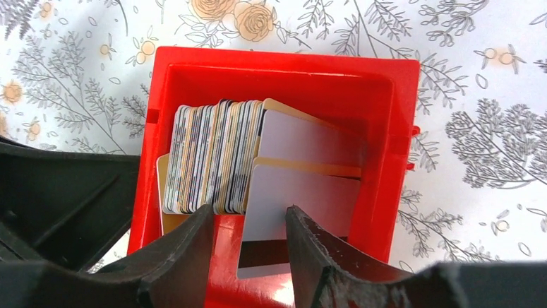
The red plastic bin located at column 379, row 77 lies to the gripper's right.
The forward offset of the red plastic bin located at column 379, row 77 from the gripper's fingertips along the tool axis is 1.3 inches.
